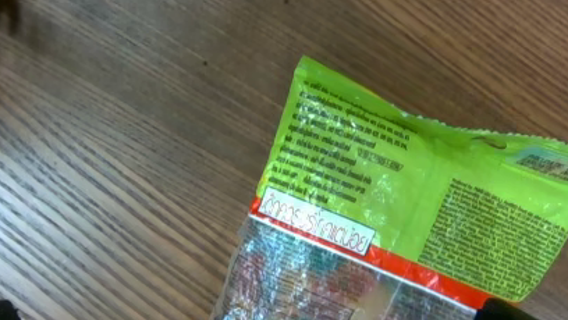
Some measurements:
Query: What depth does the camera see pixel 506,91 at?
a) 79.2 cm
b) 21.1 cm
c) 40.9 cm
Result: b)
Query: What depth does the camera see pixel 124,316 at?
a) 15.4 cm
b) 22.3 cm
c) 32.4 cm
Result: b)
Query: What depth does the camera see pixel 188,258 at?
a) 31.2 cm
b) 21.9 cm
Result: b)
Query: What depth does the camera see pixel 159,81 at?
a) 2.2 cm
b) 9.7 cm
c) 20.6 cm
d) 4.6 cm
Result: c)
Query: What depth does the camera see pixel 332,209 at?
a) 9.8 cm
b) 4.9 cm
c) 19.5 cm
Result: c)
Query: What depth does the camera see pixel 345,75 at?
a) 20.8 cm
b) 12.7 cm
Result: a)
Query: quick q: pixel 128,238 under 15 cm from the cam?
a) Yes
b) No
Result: b)
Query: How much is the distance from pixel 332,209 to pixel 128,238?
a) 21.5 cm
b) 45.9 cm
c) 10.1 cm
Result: c)
